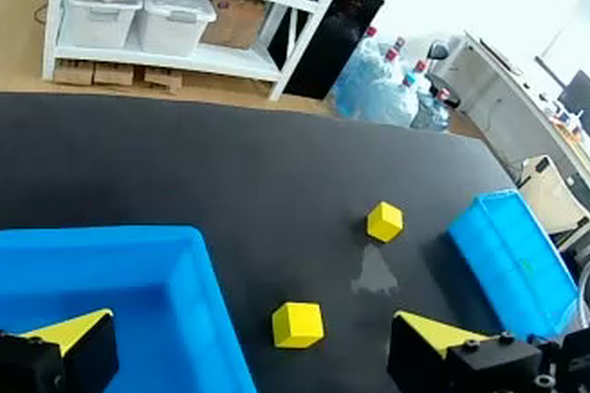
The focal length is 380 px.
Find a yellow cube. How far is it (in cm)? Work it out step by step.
Pixel: (296, 323)
Endpoints: (273, 324), (322, 324)
Size in the image = 322 - 273 = 49 px
Real size ≈ 4.0 cm
Depth = focal length · real size / size in the image = 380 · 4.0 / 49 = 31.0 cm
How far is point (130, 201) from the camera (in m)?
0.331
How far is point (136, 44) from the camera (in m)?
1.486
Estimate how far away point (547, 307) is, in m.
0.456
